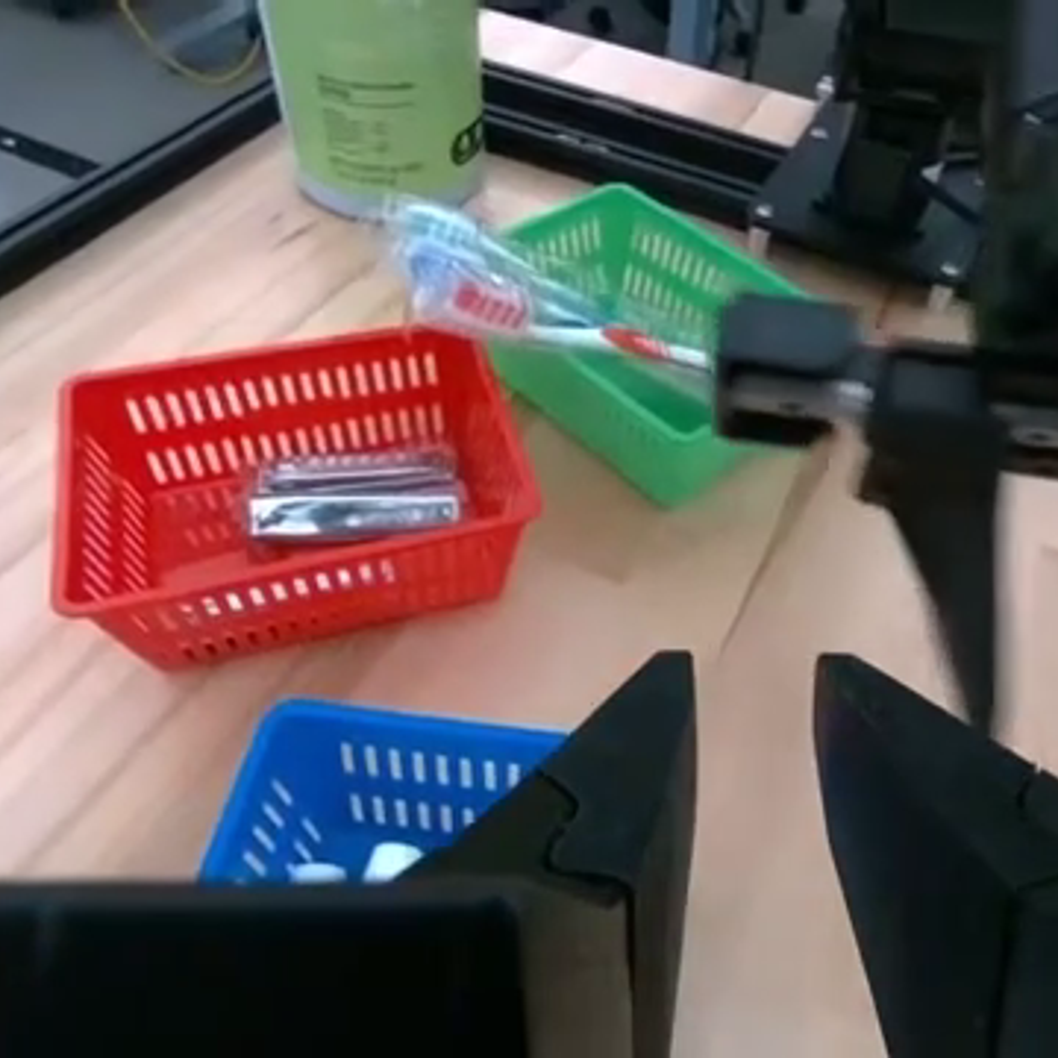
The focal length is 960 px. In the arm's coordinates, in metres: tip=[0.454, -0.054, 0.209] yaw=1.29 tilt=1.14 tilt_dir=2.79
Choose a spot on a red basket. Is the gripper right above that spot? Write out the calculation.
Red basket: at (365, 398)
Going straight down, the gripper lands: below the picture
Error right in the picture ≈ -0.115 m
Error up in the picture ≈ 0.253 m
Picture right, in the arm's axes = (cos(yaw), sin(yaw)) = (cos(1.29), sin(1.29)) = (0.277, 0.961)
Picture up, in the arm's axes = (-sin(yaw), cos(yaw)) = (-0.961, 0.277)
Move = error right × picture right + error up × picture up = -0.115 × (0.277, 0.961) + 0.253 × (-0.961, 0.277) = (-0.275, -0.040) m
New position = tip + move = (0.454, -0.054) + (-0.275, -0.040) = (0.179, -0.094) m
Length of the move = √((-0.275)² + (-0.040)²) = 0.278 m
Lined up (within 0.02 m)? 0.278 ≥ 0.02, so no
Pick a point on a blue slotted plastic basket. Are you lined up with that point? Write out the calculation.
Blue slotted plastic basket: at (360, 777)
Going straight down, the gripper lands: below the picture
Error right in the picture ≈ -0.080 m
Error up in the picture ≈ 0.085 m
Picture right, in the arm's axes = (cos(yaw), sin(yaw)) = (cos(1.29), sin(1.29)) = (0.277, 0.961)
Picture up, in the arm's axes = (-sin(yaw), cos(yaw)) = (-0.961, 0.277)
Move = error right × picture right + error up × picture up = -0.080 × (0.277, 0.961) + 0.085 × (-0.961, 0.277) = (-0.104, -0.053) m
New position = tip + move = (0.454, -0.054) + (-0.104, -0.053) = (0.350, -0.107) m
Length of the move = √((-0.104)² + (-0.053)²) = 0.117 m
Lined up (within 0.02 m)? 0.117 ≥ 0.02, so no
